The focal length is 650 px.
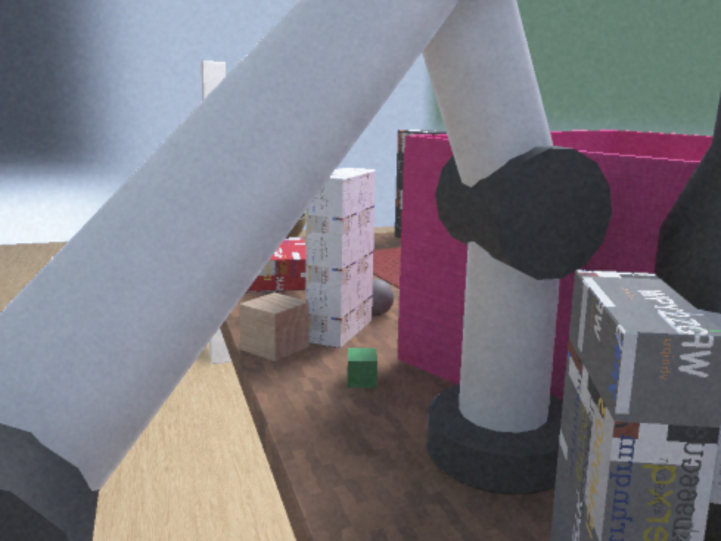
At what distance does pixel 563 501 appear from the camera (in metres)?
0.35

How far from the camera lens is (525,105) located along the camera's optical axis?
1.262 feet

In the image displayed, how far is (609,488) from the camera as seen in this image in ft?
0.88

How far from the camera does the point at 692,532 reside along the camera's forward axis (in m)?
0.27

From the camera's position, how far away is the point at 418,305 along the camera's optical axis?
0.61 metres

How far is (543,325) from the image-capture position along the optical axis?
16.90 inches

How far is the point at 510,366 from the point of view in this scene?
1.423 ft

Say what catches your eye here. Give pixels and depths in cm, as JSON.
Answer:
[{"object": "box", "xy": [341, 257], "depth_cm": 65.4}, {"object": "cube", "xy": [273, 326], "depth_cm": 63.7}, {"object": "block", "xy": [361, 367], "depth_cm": 58.5}]

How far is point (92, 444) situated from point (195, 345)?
4.7 centimetres

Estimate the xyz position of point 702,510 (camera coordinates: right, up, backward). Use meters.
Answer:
(0.141, -0.098, -0.265)

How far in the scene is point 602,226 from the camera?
40.7 cm

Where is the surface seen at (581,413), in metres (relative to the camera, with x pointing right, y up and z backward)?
(0.108, -0.069, -0.314)
